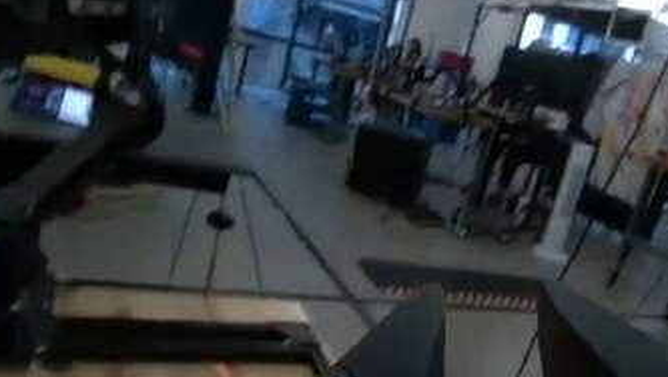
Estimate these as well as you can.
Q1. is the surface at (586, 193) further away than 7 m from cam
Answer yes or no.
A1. No.

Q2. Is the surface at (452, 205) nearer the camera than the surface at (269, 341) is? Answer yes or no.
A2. No.

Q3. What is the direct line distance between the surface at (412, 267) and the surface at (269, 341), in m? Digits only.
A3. 3.01

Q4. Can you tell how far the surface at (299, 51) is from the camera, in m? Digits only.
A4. 5.68

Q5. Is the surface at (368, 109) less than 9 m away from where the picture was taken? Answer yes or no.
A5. Yes.

